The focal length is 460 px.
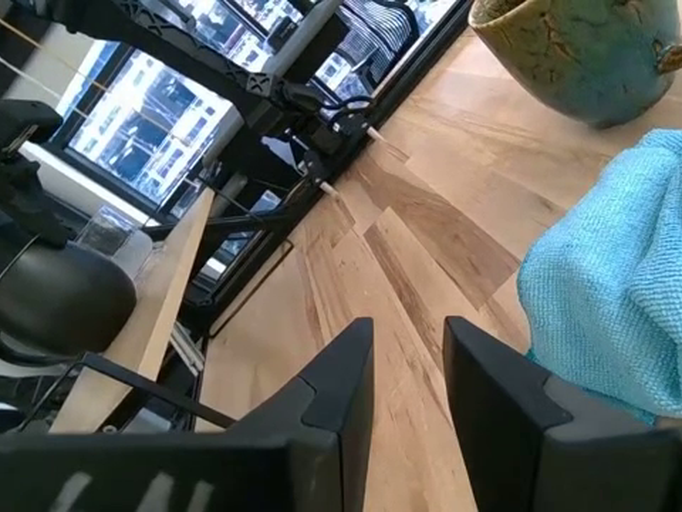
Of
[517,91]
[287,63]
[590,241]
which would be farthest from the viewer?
[287,63]

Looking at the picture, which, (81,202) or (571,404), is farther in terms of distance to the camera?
(81,202)

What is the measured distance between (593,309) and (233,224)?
60.2 centimetres

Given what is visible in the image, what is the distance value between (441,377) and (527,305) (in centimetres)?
10.4

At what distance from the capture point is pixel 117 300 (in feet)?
1.42

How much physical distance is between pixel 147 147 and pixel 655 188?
363.1 centimetres

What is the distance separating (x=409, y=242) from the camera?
0.43 metres

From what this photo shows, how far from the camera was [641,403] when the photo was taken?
165mm

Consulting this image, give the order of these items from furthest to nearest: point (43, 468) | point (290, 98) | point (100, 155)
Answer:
point (100, 155) → point (290, 98) → point (43, 468)

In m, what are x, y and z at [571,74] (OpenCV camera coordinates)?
(0.135, -0.106, 0.261)

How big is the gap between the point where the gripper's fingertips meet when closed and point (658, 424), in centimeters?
13.9

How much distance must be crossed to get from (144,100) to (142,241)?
3.09 meters

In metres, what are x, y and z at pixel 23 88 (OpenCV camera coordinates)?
(-2.031, -1.069, 3.064)

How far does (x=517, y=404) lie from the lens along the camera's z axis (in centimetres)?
6.5

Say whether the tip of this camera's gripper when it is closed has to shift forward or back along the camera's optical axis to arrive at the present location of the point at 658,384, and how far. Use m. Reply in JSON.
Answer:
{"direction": "forward", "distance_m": 0.049}

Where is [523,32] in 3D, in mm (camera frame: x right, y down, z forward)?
(102, -125, 251)

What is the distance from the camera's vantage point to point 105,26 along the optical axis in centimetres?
55.1

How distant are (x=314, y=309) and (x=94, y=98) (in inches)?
132.19

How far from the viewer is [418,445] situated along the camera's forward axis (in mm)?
276

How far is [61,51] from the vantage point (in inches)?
119.80

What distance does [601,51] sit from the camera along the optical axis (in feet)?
0.81

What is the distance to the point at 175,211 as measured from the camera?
11.767 feet

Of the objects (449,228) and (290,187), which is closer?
(449,228)

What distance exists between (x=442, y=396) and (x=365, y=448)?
0.21m

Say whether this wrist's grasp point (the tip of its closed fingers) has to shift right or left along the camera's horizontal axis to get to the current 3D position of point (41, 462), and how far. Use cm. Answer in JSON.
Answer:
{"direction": "left", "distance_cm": 4.0}

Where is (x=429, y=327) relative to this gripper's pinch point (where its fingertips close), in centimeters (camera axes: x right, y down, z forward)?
(4.7, 3.3, 22.3)
